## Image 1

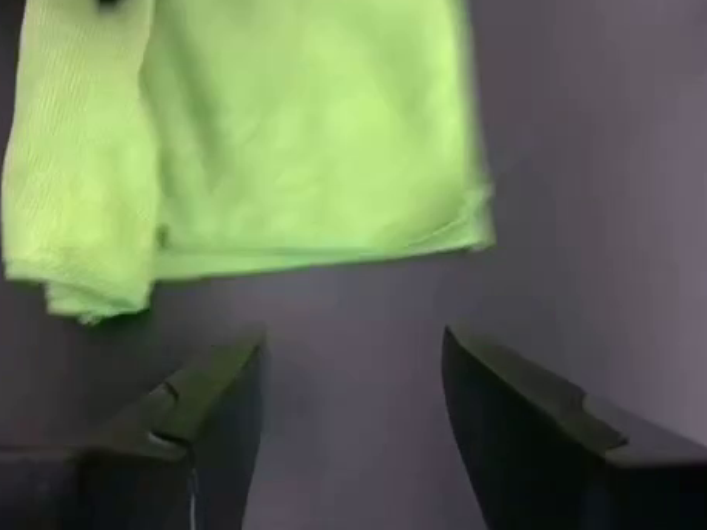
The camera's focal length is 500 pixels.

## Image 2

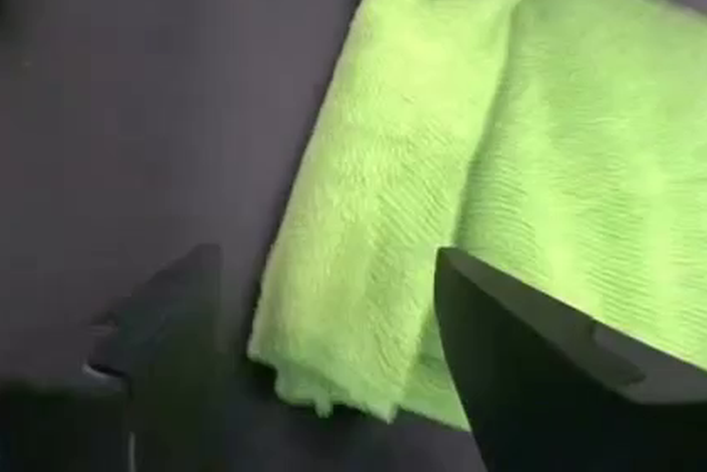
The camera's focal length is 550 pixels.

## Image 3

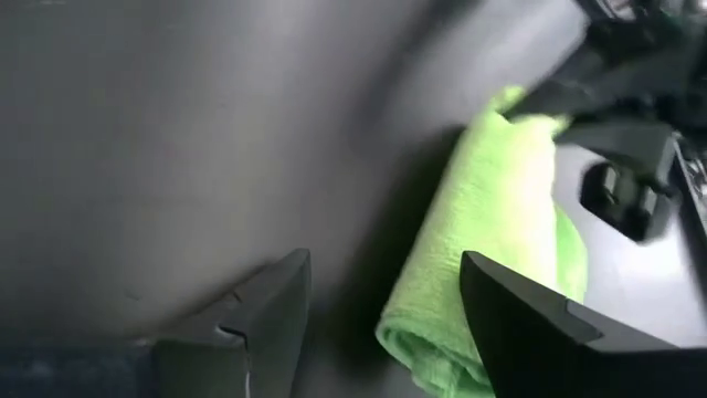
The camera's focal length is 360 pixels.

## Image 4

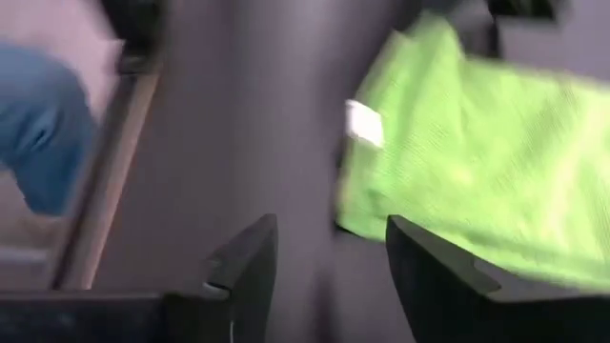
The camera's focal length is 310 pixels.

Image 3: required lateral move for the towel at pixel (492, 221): Right.
